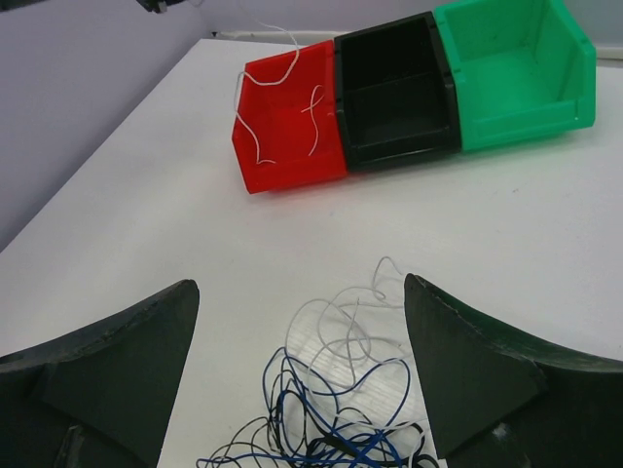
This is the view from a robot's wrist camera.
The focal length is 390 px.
The distance between the lens and the spot at (373, 455) is 29 centimetres.
Between the spot at (579, 193) and the spot at (135, 102), the more distant from the lens is the spot at (135, 102).
Straight-line distance, the spot at (526, 305) to the spot at (373, 455): 17 centimetres.
Seen from the camera, the spot at (257, 412) lies at a depth of 34 centimetres.
Of the spot at (526, 305) and the spot at (12, 164), the one with the larger depth is the spot at (12, 164).
